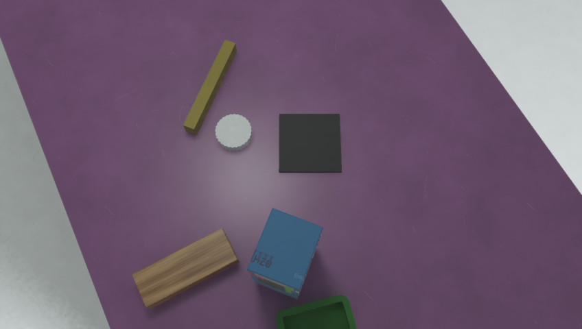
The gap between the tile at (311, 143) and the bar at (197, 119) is 80 mm.
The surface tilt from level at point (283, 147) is 0 deg.
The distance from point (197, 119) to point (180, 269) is 169 mm.
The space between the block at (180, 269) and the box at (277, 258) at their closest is 24 mm.
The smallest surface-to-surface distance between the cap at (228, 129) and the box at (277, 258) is 105 mm.
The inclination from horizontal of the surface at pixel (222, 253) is 0 deg.
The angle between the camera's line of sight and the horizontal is 71 deg.
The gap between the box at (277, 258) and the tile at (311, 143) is 69 mm.
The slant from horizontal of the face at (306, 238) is 0 deg.
